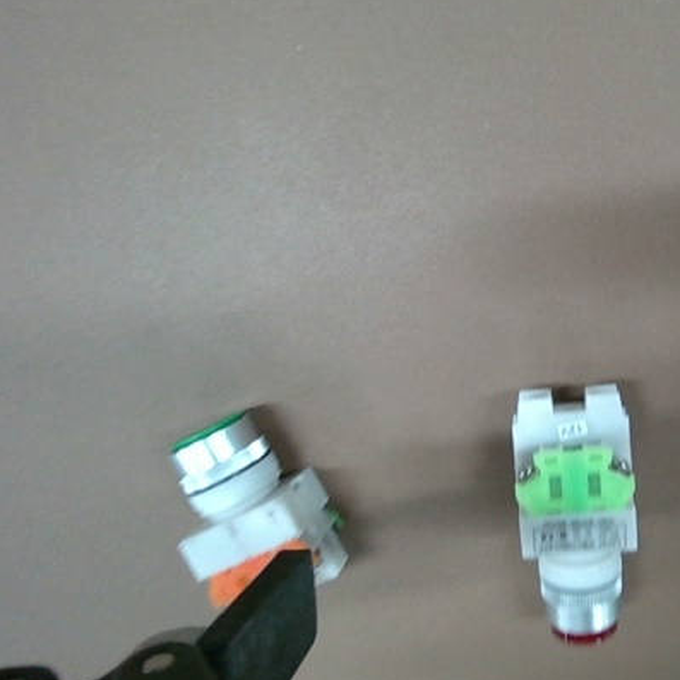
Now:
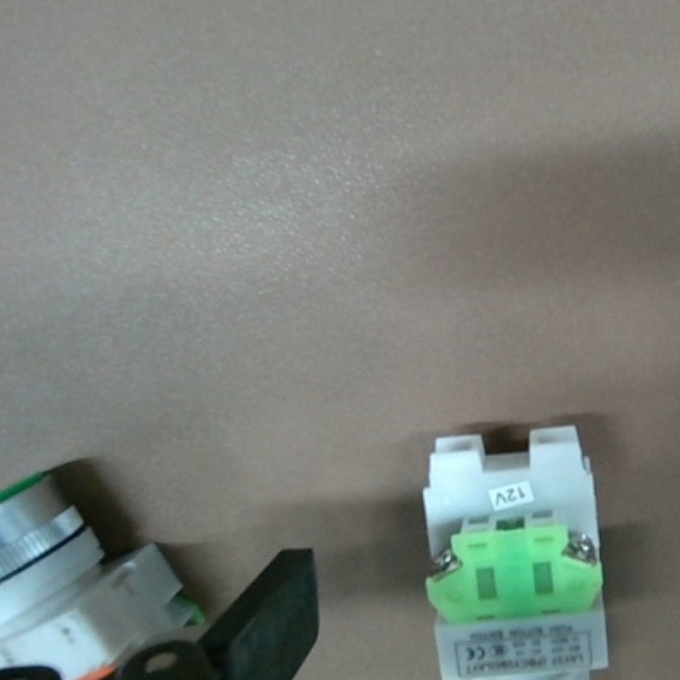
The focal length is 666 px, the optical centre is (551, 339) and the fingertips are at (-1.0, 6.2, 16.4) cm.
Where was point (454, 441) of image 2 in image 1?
[533, 392]
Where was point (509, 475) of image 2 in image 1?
[571, 415]
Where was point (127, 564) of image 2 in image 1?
[297, 478]
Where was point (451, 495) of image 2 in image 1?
[531, 429]
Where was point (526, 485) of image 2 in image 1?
[583, 422]
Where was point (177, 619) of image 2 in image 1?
[326, 521]
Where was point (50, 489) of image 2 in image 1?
[248, 422]
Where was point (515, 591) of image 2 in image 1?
[575, 493]
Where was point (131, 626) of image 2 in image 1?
[305, 517]
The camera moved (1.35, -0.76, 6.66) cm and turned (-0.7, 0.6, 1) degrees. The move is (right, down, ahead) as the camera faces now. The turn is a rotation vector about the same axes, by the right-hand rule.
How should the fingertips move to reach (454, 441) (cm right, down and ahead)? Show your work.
Same point in image 1: (533, 392)
Lens distortion: small
With the camera's turn undone = (533, 392) rotated by (0.7, -0.6, -1) degrees = (527, 384)
Parallax in x = 527 − 454 = 73 px
Pixels from centre = 527 − 551 = -24 px
Depth = (focal length × move right − pixels from centre × move ahead) / parallax = (666 × 1.35 − (-24) × 6.66) / 73 = (899.1 − (-159.84)) / 73 = 1058.94 / 73 = 14.5 cm
Right of the camera = (x − centre x) × depth / focal length = (454 − 551) × 14.5 / 666 = -2.1 cm
Down from the camera = (y − centre y) × depth / focal length = (441 − 339) × 14.5 / 666 = 2.2 cm
Offset = (right, down, depth) − fingertips = (-2.1, 2.2, 14.5) − (-1.0, 6.2, 16.4) = (-1.1, -4.0, -1.9) cm
If I closed now, would that point be between the fingertips? no
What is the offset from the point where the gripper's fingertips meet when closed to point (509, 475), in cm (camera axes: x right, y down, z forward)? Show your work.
Same point in image 1: (571, 415)
Lens distortion: small
With the camera's turn undone = (571, 415) rotated by (0.7, -0.6, -1) degrees = (565, 406)
Parallax in y = 406 − 475 = -69 px
Pixels from centre = 406 − 339 = 67 px
Depth = (focal length × move down − pixels from centre × move ahead) / parallax = (666 × (-0.76) − 67 × 6.66) / (-69) = (-506.16 − 446.22) / (-69) = -952.38 / (-69) = 13.8 cm
Right of the camera = (x − centre x) × depth / focal length = (509 − 551) × 13.8 / 666 = -0.9 cm
Down from the camera = (y − centre y) × depth / focal length = (475 − 339) × 13.8 / 666 = 2.8 cm
Offset = (right, down, depth) − fingertips = (-0.9, 2.8, 13.8) − (-1.0, 6.2, 16.4) = (0.1, -3.4, -2.6) cm
If I closed now, would that point be between the fingertips? no
